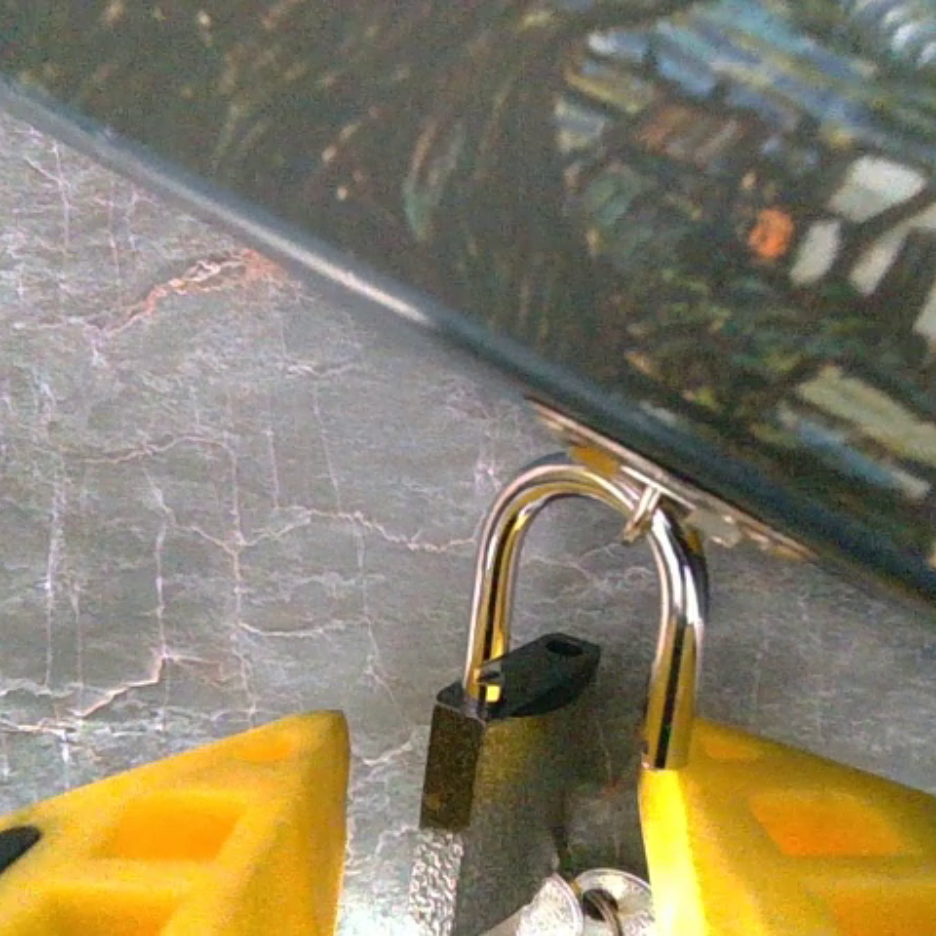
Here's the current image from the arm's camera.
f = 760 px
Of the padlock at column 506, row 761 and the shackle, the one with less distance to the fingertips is the padlock.
